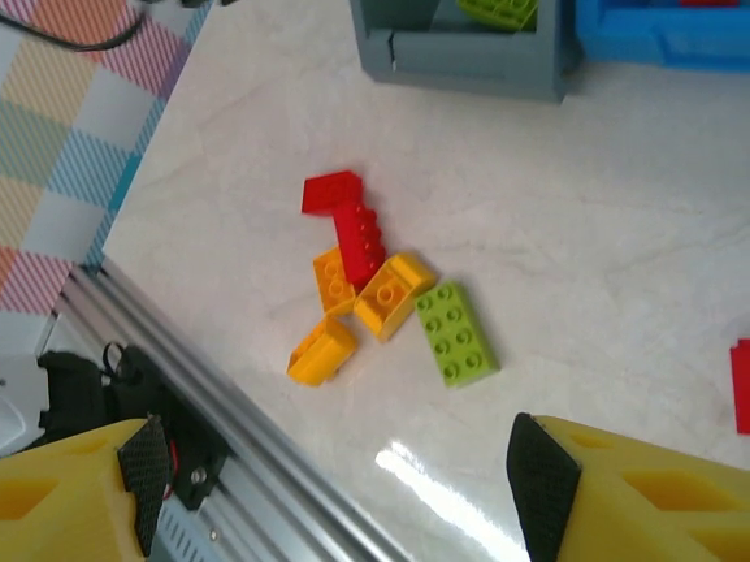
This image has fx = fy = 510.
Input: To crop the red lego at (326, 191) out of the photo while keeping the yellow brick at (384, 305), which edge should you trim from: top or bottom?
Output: top
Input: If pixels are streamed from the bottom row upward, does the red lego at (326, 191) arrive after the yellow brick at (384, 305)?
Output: yes
